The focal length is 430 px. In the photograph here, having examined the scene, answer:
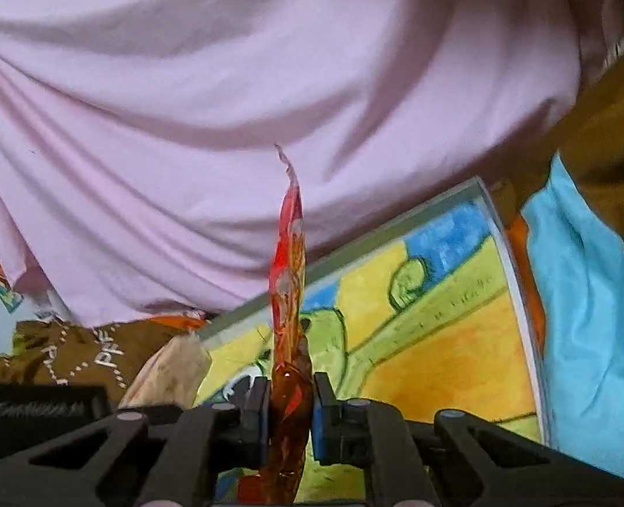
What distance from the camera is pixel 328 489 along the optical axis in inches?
8.66

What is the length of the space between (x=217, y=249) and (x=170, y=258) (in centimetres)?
6.7

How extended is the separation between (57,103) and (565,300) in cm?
64.8

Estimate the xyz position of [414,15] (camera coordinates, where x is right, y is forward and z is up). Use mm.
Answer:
(98, 351, 223)

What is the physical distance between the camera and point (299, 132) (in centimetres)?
42.0

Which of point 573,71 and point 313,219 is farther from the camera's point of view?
point 313,219

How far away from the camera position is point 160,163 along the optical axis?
0.491 m

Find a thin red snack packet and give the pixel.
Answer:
(288, 286)

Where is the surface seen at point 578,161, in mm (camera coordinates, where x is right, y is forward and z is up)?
(156, 213, 56)

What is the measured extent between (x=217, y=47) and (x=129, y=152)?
0.177 meters

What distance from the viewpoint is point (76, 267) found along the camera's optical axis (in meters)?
0.567

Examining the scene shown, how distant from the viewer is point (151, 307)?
0.537 meters

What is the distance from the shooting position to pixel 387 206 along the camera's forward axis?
38.4cm

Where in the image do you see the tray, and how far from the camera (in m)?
[521, 320], 0.215 m

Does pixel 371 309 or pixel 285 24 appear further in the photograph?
pixel 285 24

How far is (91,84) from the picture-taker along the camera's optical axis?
47.9cm

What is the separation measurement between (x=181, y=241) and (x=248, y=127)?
0.527 ft

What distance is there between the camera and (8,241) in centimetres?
60.4
